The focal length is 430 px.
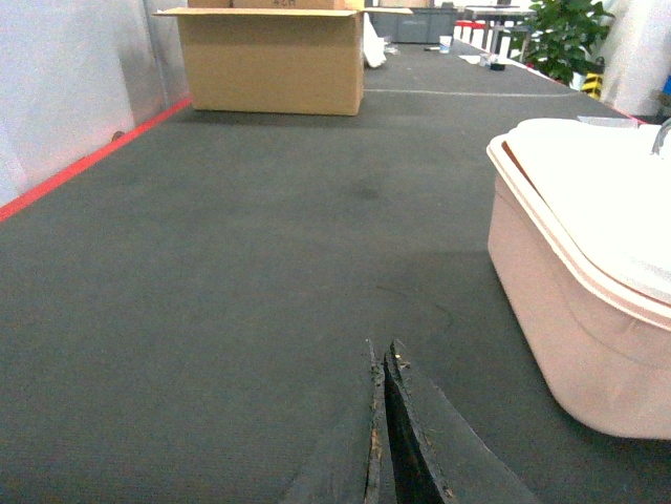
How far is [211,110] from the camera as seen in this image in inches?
46.03

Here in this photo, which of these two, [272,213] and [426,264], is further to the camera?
[272,213]

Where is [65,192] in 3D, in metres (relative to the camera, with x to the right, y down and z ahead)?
(-0.469, -0.116, 0.708)

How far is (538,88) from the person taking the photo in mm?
1514

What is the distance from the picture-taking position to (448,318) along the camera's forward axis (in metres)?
0.44

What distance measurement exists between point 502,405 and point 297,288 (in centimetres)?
24.5

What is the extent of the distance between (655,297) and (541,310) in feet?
0.41

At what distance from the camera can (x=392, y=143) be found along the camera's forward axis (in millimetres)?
947

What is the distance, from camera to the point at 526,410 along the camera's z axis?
13.57 inches

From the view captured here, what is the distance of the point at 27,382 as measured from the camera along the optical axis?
36.7 centimetres

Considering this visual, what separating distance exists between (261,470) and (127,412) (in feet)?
0.42

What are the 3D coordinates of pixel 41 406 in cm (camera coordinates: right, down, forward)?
(-25.0, 12.0, 34.7)

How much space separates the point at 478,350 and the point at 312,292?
18.6 centimetres

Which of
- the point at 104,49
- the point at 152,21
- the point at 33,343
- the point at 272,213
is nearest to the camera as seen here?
the point at 33,343

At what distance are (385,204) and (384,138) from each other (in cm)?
36.1

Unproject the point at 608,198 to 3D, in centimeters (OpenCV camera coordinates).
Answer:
(19.0, -4.5, 30.2)

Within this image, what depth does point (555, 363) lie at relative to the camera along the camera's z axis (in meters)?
0.33

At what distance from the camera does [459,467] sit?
0.205 ft

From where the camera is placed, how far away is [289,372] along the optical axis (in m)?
0.38

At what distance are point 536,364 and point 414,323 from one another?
4.64 inches

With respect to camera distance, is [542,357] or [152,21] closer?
[542,357]

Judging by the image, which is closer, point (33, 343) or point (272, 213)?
point (33, 343)

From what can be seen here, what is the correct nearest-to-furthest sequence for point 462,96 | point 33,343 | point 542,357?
point 542,357 → point 33,343 → point 462,96
